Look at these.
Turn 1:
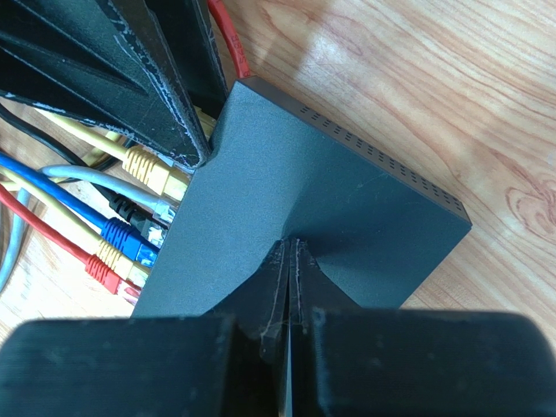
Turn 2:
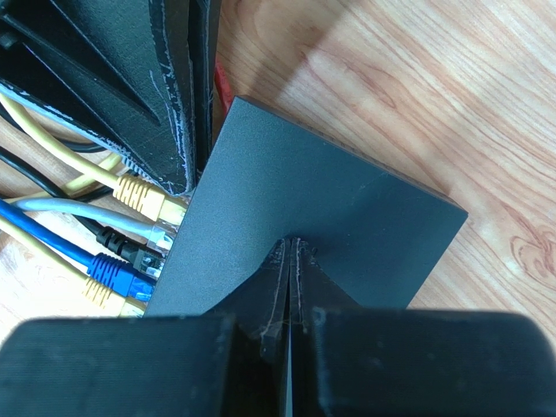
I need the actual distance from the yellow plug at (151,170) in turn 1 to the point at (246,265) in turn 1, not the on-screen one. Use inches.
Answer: 2.3 in
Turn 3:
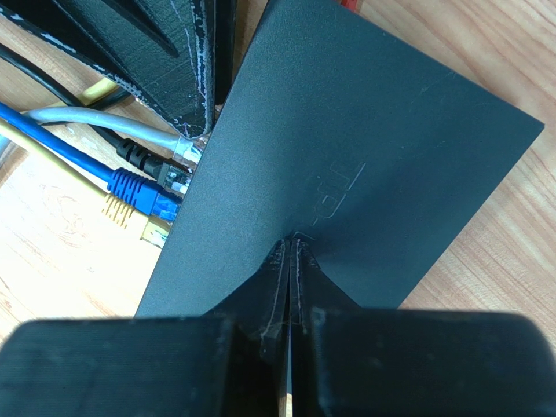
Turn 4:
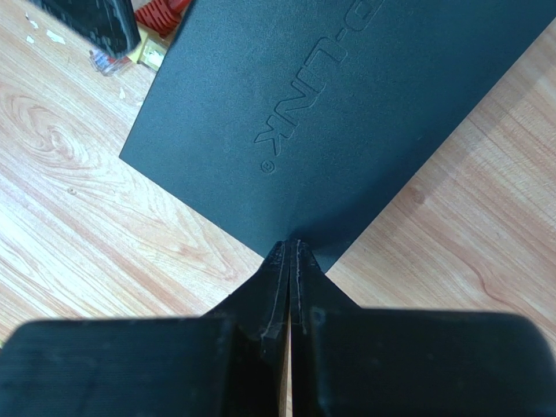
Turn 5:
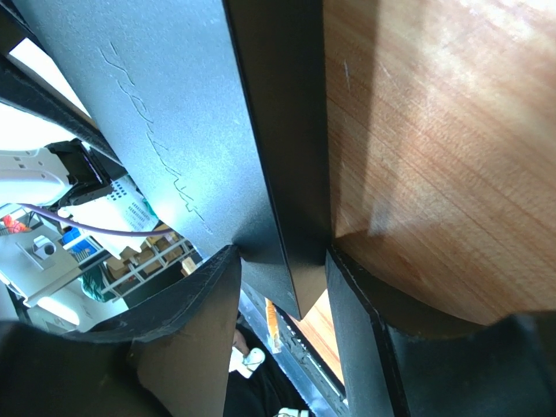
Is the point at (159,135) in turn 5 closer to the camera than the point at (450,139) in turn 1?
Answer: Yes
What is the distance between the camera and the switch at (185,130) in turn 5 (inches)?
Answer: 3.8 in
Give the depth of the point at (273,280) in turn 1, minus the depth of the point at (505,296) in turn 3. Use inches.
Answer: -2.6 in
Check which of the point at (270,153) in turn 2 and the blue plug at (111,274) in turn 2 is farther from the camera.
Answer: The blue plug at (111,274) in turn 2
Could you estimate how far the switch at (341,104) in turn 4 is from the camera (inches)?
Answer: 5.2 in
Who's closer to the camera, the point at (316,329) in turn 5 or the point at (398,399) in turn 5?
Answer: The point at (398,399) in turn 5
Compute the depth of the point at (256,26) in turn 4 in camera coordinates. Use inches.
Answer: 5.0 in
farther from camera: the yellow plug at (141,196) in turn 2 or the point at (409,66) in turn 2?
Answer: The yellow plug at (141,196) in turn 2
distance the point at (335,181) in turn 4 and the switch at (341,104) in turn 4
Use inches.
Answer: 1.1 in
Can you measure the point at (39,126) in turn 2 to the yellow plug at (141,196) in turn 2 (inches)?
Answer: 2.6 in
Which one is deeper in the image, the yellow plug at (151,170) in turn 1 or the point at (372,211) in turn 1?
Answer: The yellow plug at (151,170) in turn 1
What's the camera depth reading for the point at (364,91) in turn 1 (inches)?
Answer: 6.0 in
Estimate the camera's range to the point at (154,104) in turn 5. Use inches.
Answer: 3.9 in
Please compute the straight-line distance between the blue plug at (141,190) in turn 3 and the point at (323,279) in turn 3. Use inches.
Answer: 3.7 in
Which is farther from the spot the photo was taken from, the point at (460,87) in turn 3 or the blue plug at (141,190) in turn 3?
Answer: The blue plug at (141,190) in turn 3
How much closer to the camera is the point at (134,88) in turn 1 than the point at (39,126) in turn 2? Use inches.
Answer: 2.7 in
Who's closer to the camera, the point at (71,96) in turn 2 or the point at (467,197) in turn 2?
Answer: The point at (71,96) in turn 2
